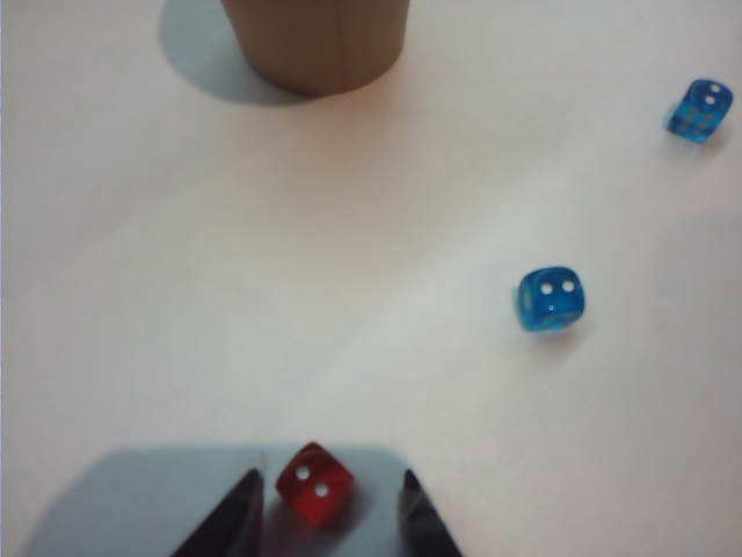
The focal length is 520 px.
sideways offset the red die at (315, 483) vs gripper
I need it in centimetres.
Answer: left by 0.3 centimeters
